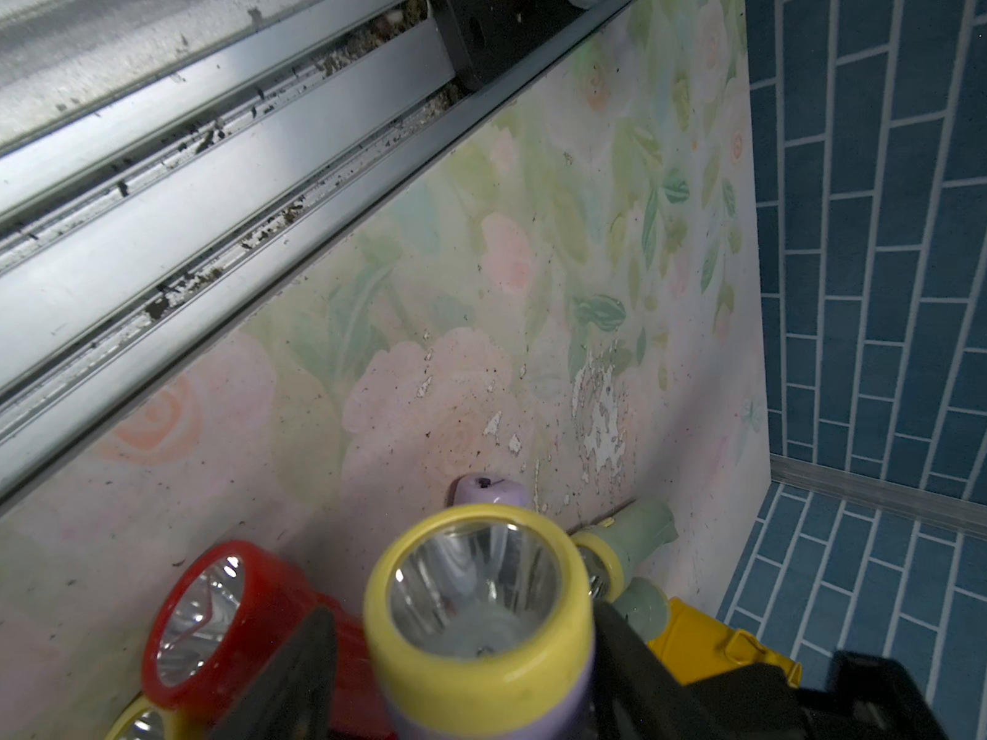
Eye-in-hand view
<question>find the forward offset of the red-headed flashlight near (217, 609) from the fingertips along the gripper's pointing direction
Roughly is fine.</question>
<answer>The gripper's remaining advance to be level with the red-headed flashlight near (217, 609) is 24 mm.</answer>
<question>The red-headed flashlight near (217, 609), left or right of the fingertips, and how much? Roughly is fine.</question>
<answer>To line the gripper up with the red-headed flashlight near (217, 609), it needs to move 74 mm left.</answer>
